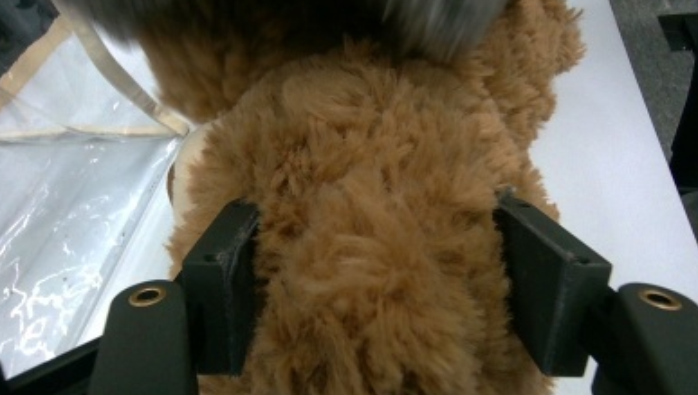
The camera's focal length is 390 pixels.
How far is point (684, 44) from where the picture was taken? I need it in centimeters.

110.9 centimeters

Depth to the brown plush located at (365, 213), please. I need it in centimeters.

7.8 centimeters

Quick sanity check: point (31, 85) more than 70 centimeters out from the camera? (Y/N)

N

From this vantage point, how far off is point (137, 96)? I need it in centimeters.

24.1 centimeters

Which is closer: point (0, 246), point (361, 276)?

point (361, 276)

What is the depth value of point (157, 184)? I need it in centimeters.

25.8 centimeters

